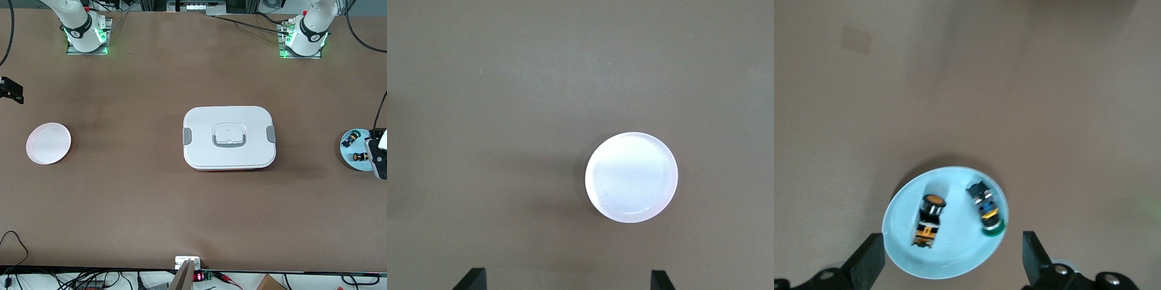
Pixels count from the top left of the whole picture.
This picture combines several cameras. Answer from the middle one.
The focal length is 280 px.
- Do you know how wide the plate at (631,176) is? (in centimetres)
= 18.5
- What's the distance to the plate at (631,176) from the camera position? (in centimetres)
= 56.9
